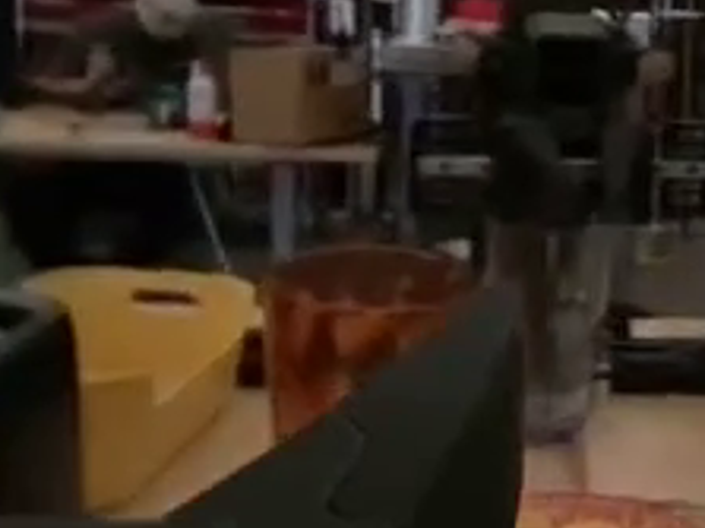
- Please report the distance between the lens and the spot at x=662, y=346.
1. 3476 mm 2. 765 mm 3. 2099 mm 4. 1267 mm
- 2
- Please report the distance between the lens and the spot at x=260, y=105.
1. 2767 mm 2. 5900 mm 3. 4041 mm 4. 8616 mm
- 1
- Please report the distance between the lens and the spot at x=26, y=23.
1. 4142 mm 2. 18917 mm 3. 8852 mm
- 1
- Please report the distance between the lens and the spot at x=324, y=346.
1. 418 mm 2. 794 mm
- 1
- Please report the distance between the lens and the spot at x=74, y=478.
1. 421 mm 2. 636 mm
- 1
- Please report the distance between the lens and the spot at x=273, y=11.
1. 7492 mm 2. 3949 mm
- 2
